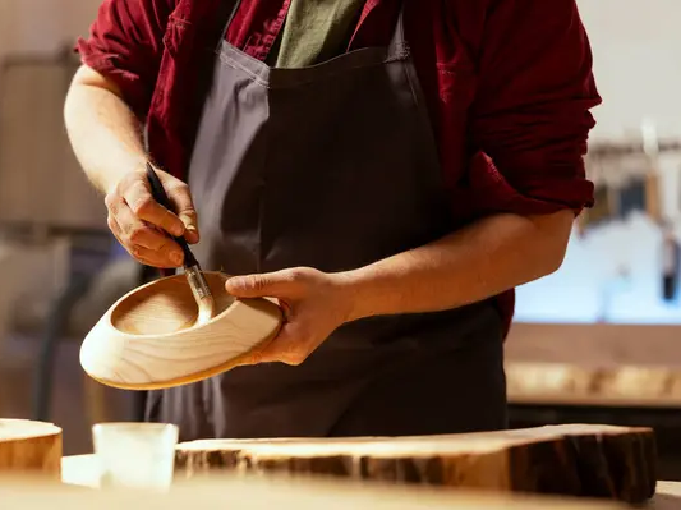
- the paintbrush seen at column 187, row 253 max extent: 0.2 m
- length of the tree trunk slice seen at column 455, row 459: 0.4 m
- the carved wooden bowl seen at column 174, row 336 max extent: 0.2 m
